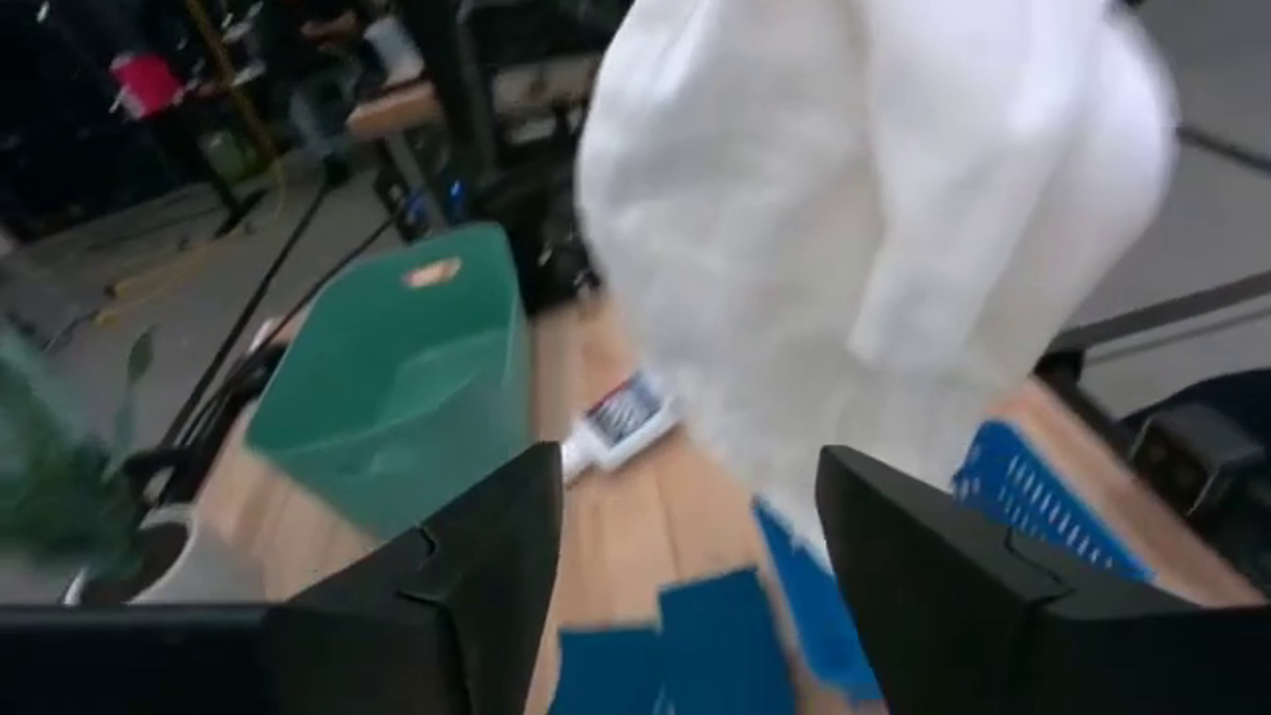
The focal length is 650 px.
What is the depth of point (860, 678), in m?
0.289
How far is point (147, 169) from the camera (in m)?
4.274
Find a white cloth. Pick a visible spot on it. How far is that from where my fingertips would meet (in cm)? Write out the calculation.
Where the fingertips would meet: at (699, 476), depth ≈ 11.0 cm
White cloth: at (876, 165), depth ≈ 14.5 cm
Ahead = object depth - fingertip depth = 14.5 - 11.0 = 3.5 cm
Right of the fingertips ≈ 4.3 cm
Down from the fingertips ≈ -6.4 cm
Distance = √(ahead² + right² + down²) = √(3.5² + 4.3² + (-6.4)²) = 8.5 cm
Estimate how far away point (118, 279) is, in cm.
375.4
